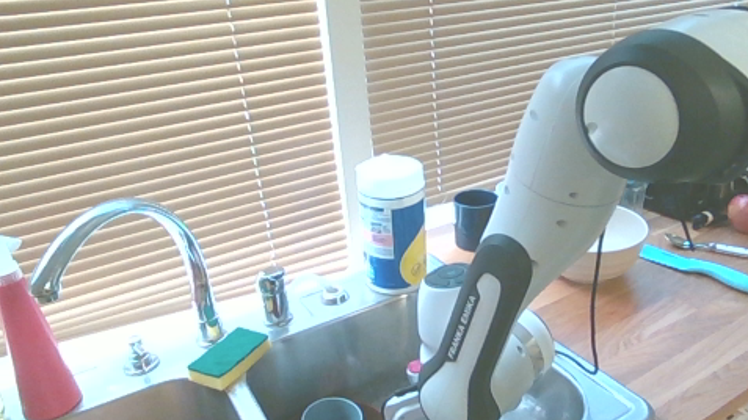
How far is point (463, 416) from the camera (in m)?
0.641
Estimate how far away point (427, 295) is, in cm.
74.6
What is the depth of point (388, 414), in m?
0.807
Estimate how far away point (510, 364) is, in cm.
67.1
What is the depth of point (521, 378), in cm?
67.6
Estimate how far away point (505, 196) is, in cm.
59.6
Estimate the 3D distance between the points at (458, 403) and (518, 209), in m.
0.216
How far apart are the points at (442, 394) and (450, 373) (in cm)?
2.6
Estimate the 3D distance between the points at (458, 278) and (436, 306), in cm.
4.2
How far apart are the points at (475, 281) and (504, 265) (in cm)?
3.8
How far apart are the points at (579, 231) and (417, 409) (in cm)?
36.8
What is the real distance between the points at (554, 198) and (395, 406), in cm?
39.4
